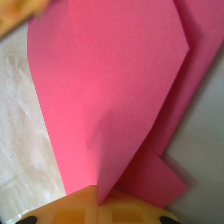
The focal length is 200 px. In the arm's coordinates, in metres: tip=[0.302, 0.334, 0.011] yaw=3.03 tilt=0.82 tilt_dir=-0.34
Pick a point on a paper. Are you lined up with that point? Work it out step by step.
Paper: pixel (108, 74)
Where the gripper would land if lowered vertically: (102, 193)
Error right in the image ≈ 0.009 m
Error up in the image ≈ 0.056 m
Image right, in the arm's axes = (cos(yaw), sin(yaw)) = (cos(3.03), sin(3.03)) = (-0.994, 0.111)
Image up, in the arm's axes = (-sin(yaw), cos(yaw)) = (-0.111, -0.994)
Move = error right × image right + error up × image up = 0.009 × (-0.994, 0.111) + 0.056 × (-0.111, -0.994) = (-0.015, -0.055) m
Target = tip + move = (0.302, 0.334) + (-0.015, -0.055) = (0.287, 0.279) m
Distance to move = √((-0.015)² + (-0.055)²) = 0.057 m
Lined up (within 0.02 m)? 0.057 ≥ 0.02, so no
